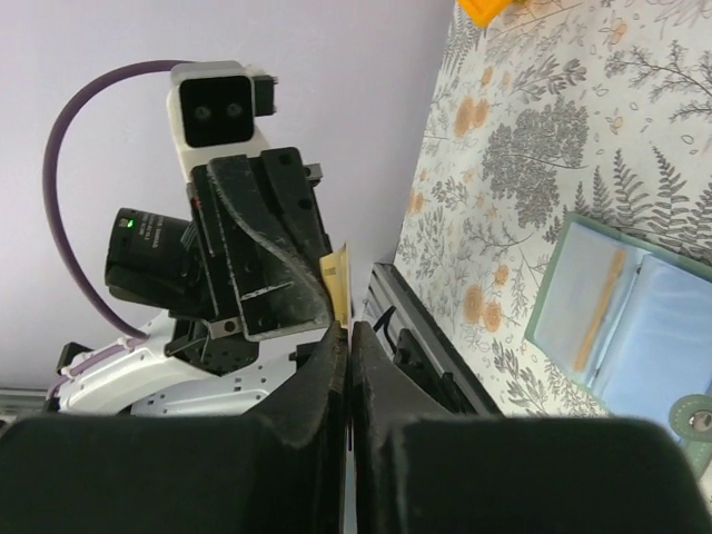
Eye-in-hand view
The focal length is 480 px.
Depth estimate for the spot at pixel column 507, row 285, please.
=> 42.3 cm, roughly.
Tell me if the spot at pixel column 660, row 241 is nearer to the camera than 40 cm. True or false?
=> true
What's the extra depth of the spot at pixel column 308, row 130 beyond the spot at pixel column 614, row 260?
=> It's 43.4 cm farther away.
